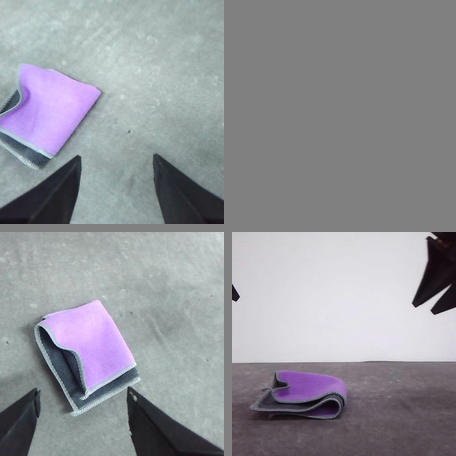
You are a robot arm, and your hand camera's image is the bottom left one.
| the cloth near 88,351 grip opening (centimetres) | 11.4 |
| lens-to-cloth near 88,351 distance (centimetres) | 28.1 |
